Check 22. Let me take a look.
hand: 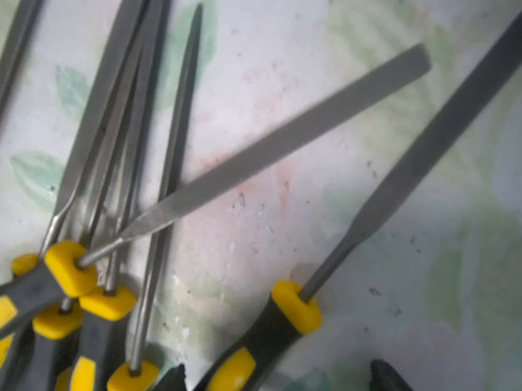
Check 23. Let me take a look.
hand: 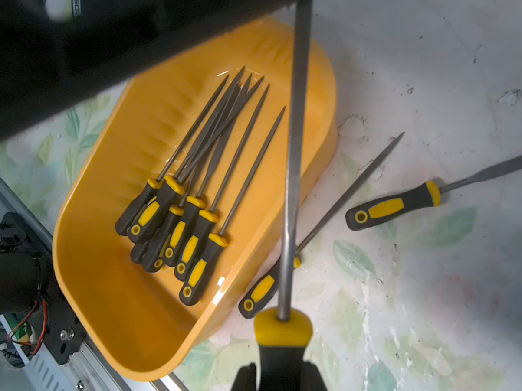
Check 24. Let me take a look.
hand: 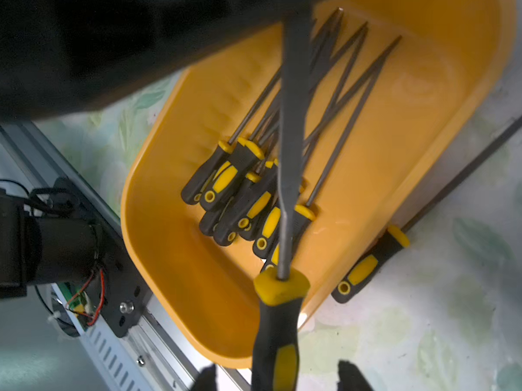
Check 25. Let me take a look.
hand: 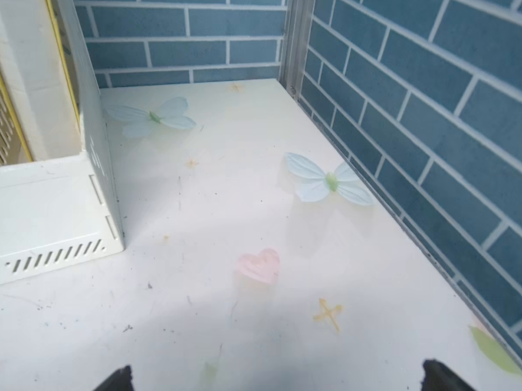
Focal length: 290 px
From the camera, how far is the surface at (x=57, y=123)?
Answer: 20.5 cm from the camera.
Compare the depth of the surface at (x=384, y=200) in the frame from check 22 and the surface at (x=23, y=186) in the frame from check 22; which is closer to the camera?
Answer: The surface at (x=384, y=200) in the frame from check 22 is closer.
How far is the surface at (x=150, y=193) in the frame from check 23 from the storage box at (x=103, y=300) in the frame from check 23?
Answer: roughly 9.5 cm
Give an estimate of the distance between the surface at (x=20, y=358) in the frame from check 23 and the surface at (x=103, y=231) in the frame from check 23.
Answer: 20.8 cm
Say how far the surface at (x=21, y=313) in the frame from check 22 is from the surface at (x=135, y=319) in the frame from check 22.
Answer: approx 3.5 cm
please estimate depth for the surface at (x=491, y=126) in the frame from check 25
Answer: Approximately 27.0 cm.
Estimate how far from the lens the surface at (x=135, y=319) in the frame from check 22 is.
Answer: I'd say 11.0 cm.
